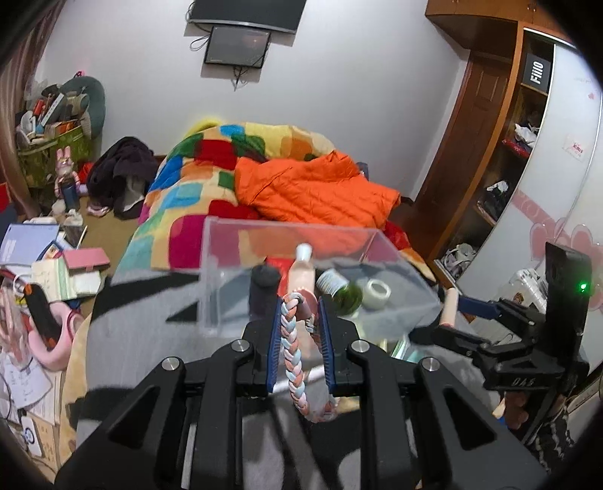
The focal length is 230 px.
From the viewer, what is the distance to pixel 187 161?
0.681m

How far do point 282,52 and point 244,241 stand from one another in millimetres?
1606

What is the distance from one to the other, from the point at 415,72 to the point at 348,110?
802mm

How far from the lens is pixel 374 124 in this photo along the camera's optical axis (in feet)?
5.827

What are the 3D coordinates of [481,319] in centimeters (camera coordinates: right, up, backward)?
(76.3, -32.4, -72.7)

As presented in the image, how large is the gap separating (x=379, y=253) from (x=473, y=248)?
159.3 centimetres

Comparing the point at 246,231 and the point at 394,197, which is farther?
the point at 394,197

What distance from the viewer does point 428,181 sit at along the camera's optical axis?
7.182ft

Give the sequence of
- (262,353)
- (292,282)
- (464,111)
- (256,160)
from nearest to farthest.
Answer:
1. (262,353)
2. (292,282)
3. (256,160)
4. (464,111)

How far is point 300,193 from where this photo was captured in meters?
0.609

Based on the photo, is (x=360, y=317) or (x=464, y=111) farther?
(x=464, y=111)

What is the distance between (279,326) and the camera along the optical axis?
98mm

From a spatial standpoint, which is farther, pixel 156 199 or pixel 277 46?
pixel 277 46

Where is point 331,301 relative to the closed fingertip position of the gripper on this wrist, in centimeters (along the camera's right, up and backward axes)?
(1.5, 0.6, 1.9)

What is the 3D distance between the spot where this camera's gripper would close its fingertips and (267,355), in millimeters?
56

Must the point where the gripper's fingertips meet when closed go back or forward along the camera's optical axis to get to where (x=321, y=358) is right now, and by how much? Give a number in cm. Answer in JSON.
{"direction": "forward", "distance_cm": 9.7}

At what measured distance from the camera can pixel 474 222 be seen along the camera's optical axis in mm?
1326

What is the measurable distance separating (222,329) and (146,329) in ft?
0.385

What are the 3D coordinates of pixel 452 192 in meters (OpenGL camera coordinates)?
(1.468, 0.497, -1.873)

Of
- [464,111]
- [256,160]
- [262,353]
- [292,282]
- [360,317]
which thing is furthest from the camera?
[464,111]

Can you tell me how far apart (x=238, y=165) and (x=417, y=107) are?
6.414ft

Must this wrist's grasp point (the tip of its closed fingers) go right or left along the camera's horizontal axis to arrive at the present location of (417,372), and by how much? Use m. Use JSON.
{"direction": "right", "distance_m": 0.041}

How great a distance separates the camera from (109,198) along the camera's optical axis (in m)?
0.666

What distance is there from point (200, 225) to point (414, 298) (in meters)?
0.426

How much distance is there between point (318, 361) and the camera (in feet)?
0.735

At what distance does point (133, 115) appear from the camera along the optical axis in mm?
1132

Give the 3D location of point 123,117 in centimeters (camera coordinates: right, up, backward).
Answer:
(-127.9, 90.3, -110.5)
